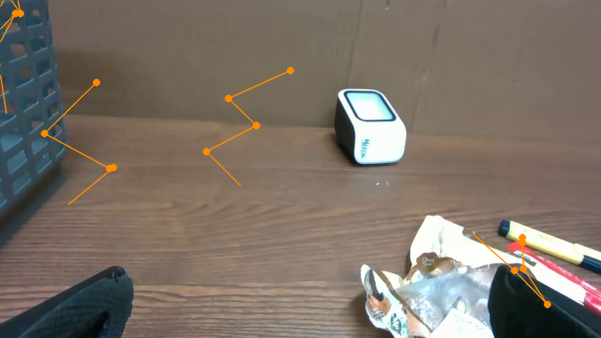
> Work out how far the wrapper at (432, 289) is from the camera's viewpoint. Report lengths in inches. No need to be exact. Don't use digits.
eleven inches
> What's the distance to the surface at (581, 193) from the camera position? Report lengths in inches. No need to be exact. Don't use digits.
twenty inches
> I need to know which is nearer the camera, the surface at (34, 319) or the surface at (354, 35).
the surface at (34, 319)
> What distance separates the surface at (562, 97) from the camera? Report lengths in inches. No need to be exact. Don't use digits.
twenty-five inches
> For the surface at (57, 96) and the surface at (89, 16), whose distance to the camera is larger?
the surface at (89, 16)
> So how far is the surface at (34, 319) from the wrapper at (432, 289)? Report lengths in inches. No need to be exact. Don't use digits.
eleven inches
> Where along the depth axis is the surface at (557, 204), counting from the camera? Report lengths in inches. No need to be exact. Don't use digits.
eighteen inches
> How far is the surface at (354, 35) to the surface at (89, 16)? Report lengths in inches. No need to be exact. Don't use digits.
seventeen inches
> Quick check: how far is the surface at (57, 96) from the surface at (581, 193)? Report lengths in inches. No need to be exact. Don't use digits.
twenty-nine inches
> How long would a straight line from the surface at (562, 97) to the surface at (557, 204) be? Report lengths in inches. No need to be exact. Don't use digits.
twelve inches
